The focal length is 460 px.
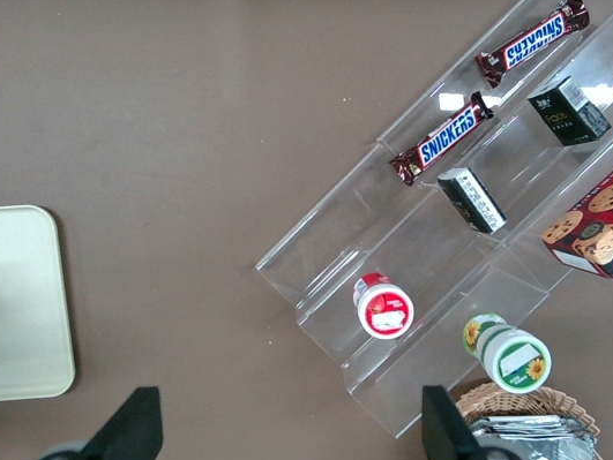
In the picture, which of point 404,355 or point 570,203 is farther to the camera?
point 404,355

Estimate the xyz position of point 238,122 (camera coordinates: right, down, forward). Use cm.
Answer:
(-8.8, -13.9, 59.5)

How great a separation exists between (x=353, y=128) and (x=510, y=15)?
243mm

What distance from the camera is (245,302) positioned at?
2.039 ft

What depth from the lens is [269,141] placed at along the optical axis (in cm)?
59.8

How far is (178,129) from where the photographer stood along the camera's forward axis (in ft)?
1.96

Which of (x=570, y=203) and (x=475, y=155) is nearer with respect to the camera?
(x=570, y=203)

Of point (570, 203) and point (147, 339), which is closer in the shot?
point (570, 203)

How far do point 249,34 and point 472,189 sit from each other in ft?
1.12

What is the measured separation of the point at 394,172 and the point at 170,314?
0.35 meters

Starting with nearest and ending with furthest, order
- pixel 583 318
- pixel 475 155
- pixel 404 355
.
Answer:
pixel 404 355 → pixel 475 155 → pixel 583 318

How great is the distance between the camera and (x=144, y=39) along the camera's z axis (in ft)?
1.91

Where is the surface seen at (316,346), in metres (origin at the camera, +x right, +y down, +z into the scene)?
(0.014, 0.160, 0.626)

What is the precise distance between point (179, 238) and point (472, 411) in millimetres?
450

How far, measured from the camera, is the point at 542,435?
0.56 metres

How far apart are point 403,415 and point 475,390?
148 mm

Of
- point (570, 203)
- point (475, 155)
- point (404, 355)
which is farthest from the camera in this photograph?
point (475, 155)

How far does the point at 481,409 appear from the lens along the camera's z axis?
1.994ft

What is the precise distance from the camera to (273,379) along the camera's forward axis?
632 millimetres

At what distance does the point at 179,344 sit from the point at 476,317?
1.274ft

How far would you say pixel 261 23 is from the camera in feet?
1.91

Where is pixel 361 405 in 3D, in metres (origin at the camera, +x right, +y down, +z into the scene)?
(0.070, 0.222, 0.576)

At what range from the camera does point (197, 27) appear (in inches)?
22.92
